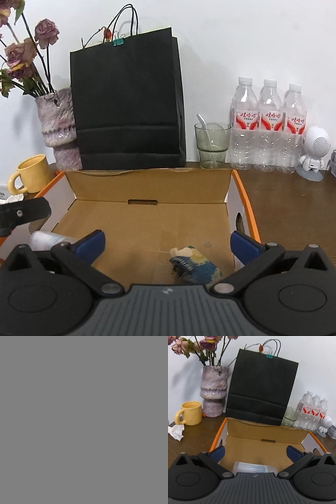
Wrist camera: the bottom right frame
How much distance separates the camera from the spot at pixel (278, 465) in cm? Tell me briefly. 25.6 cm, roughly.
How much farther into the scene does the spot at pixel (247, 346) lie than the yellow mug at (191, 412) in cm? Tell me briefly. Looks like 6.1 cm.
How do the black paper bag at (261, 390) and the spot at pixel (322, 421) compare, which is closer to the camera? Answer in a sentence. The black paper bag at (261, 390) is nearer.
